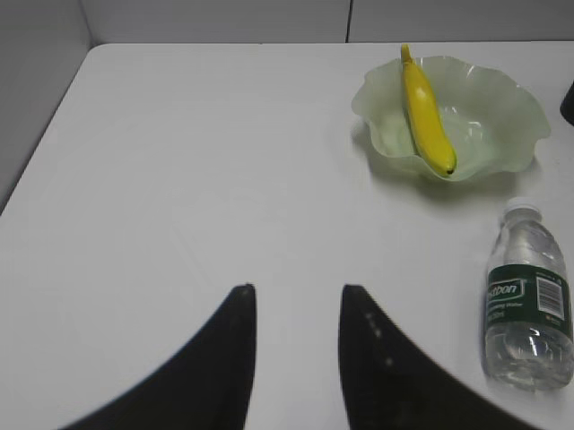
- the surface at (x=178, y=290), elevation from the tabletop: 0.0cm
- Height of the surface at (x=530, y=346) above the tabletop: 4.7cm
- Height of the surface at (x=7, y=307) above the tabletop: 0.0cm
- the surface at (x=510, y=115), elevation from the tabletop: 3.1cm
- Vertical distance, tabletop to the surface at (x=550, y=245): 4.8cm
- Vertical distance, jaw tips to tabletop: 23.3cm
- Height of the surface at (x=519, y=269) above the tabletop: 4.9cm
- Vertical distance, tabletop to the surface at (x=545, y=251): 4.9cm
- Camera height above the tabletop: 34.6cm
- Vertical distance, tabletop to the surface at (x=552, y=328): 5.4cm
